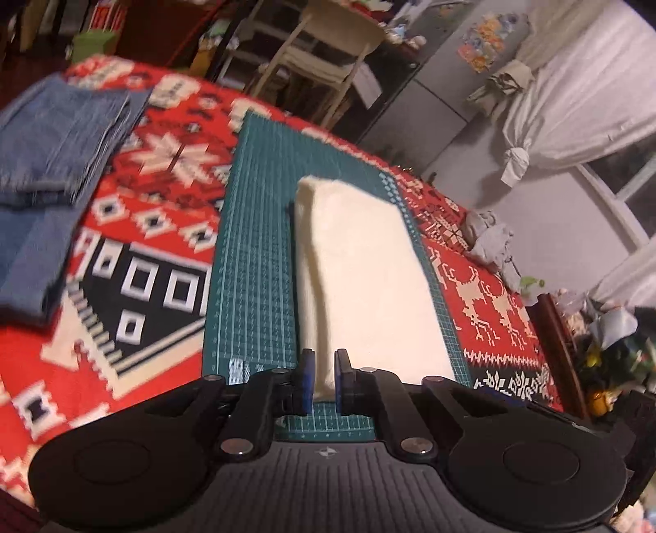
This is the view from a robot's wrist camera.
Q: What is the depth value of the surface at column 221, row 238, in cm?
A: About 24.9 cm from the camera.
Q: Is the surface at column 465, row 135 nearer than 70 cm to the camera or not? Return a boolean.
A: False
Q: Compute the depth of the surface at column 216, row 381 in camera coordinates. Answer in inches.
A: Roughly 3.7 in.
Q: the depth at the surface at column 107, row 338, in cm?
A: 15.5 cm or so.
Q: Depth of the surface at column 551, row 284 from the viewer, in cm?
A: It's about 112.4 cm away.
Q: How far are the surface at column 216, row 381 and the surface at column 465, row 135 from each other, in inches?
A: Somewhere around 81.8 in.
